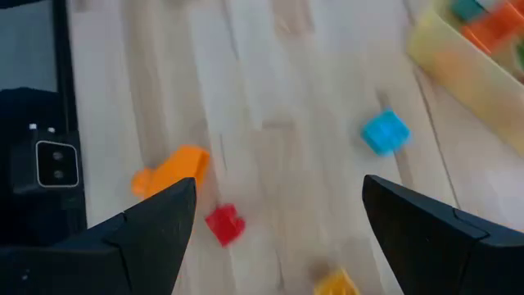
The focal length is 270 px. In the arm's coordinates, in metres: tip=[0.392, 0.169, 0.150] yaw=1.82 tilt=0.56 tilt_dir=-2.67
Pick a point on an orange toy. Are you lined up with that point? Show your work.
Orange toy: pixel (186, 164)
Where the gripper would land: (293, 194)
Offset right in the picture ~ -0.095 m
Offset up in the picture ~ 0.026 m
Picture right, in the arm's axes = (cos(yaw), sin(yaw)) = (cos(1.82), sin(1.82)) = (-0.247, 0.969)
Picture up, in the arm's axes = (-sin(yaw), cos(yaw)) = (-0.969, -0.247)
Move = offset right * picture right + offset up * picture up = -0.095 * (-0.247, 0.969) + 0.026 * (-0.969, -0.247) = (-0.002, -0.098) m
Target = tip + move = (0.392, 0.169) + (-0.002, -0.098) = (0.390, 0.071) m
Length of the move = sqrt((-0.002)**2 + (-0.098)**2) = 0.098 m
Lined up (within 0.02 m)? 0.098 >= 0.02, so no
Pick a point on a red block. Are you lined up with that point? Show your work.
Red block: pixel (226, 224)
Where the gripper would land: (293, 194)
Offset right in the picture ~ -0.057 m
Offset up in the picture ~ -0.027 m
Picture right, in the arm's axes = (cos(yaw), sin(yaw)) = (cos(1.82), sin(1.82)) = (-0.247, 0.969)
Picture up, in the arm's axes = (-sin(yaw), cos(yaw)) = (-0.969, -0.247)
Move = offset right * picture right + offset up * picture up = -0.057 * (-0.247, 0.969) + (-0.027) * (-0.969, -0.247) = (0.040, -0.049) m
Target = tip + move = (0.392, 0.169) + (0.040, -0.049) = (0.432, 0.120) m
Length of the move = sqrt(0.040**2 + (-0.049)**2) = 0.063 m
Lined up (within 0.02 m)? 0.063 >= 0.02, so no
